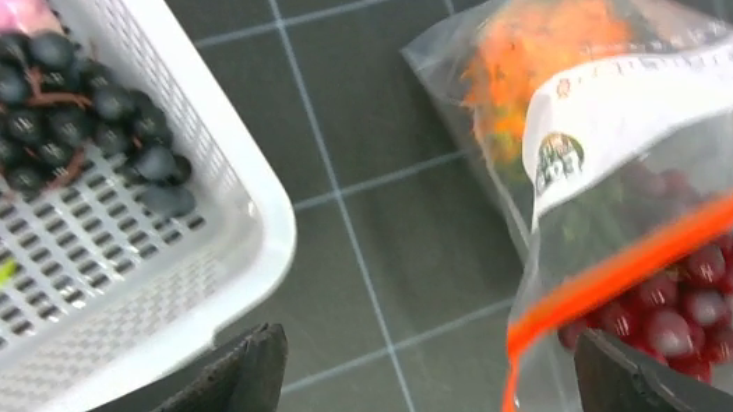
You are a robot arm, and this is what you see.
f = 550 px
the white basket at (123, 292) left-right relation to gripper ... left
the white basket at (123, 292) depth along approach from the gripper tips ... 11.4 cm
